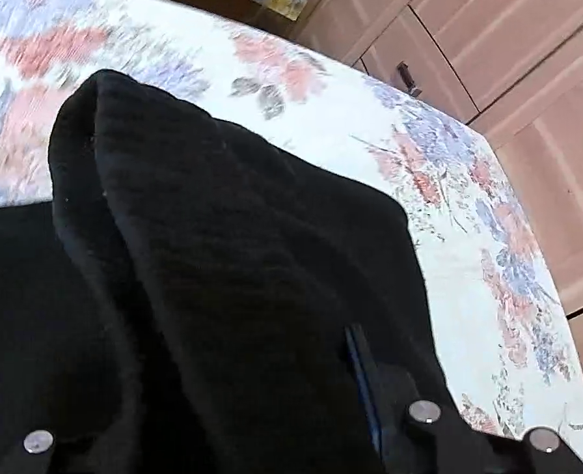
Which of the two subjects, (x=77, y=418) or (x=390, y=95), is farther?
(x=390, y=95)

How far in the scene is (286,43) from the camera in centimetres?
42.7

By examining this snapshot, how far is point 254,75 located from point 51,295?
0.28 metres

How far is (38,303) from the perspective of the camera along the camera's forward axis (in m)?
0.14

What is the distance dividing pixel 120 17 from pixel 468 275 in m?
0.42

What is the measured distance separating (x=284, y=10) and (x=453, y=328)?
123.9 cm

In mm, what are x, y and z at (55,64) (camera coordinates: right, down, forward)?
(-174, -128, 241)

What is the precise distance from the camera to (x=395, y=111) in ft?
1.60

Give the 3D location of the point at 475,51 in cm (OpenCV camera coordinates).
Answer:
(37.8, -38.2, 70.4)

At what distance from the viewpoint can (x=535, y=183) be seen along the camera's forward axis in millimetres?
589

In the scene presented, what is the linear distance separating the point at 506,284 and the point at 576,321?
20.9 centimetres

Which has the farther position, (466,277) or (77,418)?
(466,277)

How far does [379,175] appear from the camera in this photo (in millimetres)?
383

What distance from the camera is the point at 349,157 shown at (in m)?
0.37

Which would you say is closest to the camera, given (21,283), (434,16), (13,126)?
(21,283)

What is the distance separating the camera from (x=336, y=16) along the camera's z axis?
1128mm

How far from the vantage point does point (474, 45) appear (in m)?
0.71

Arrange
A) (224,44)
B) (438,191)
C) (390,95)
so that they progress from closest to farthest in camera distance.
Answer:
1. (224,44)
2. (438,191)
3. (390,95)

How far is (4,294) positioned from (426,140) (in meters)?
0.49

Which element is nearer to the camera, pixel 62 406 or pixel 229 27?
pixel 62 406

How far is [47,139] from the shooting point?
21.3cm

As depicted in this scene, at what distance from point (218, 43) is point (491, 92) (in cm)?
56.3

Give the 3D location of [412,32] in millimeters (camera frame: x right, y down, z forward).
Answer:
(293, -496, 857)
